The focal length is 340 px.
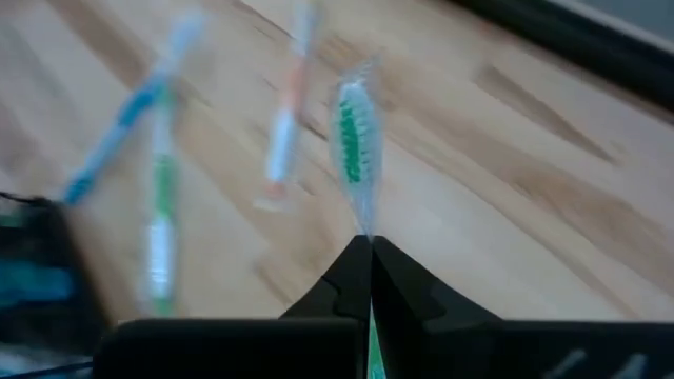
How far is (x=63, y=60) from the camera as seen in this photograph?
342 millimetres

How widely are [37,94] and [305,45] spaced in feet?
0.90

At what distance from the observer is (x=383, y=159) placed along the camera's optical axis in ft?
0.77

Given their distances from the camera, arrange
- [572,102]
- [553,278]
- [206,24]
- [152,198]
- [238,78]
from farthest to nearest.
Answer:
[206,24]
[238,78]
[152,198]
[572,102]
[553,278]

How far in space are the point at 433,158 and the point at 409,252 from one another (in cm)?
6.5

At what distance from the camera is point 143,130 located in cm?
28.9

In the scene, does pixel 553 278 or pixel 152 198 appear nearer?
pixel 553 278

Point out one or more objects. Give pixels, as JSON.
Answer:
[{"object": "wrapped green toothbrush", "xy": [354, 133]}]

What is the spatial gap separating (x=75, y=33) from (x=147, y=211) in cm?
23.7

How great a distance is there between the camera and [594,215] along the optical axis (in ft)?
0.65

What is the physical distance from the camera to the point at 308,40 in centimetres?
28.2

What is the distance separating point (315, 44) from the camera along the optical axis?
0.918 ft

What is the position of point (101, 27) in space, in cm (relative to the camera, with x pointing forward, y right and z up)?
(34.6, -24.1, 16.6)

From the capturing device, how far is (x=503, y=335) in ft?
0.11

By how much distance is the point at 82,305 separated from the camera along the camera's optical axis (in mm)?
237

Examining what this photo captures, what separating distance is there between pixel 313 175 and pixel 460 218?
0.10m

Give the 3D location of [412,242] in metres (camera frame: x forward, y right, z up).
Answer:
(0.214, 0.047, -0.033)

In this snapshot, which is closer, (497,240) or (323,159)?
(497,240)
